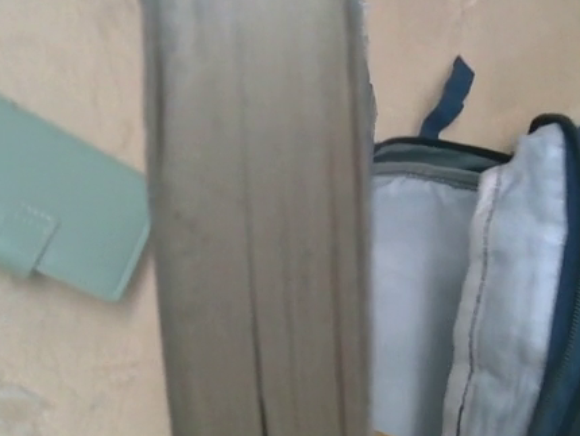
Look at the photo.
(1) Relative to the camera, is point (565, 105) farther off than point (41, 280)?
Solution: yes
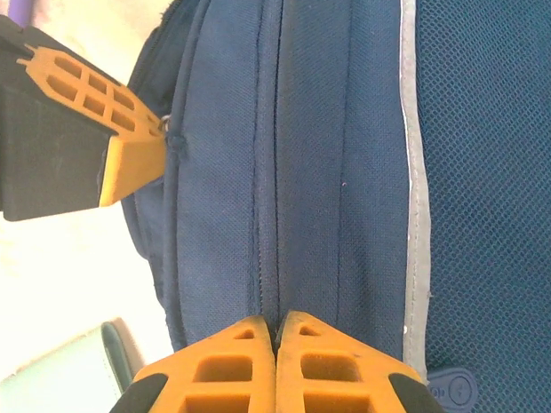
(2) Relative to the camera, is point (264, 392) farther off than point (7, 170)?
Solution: no
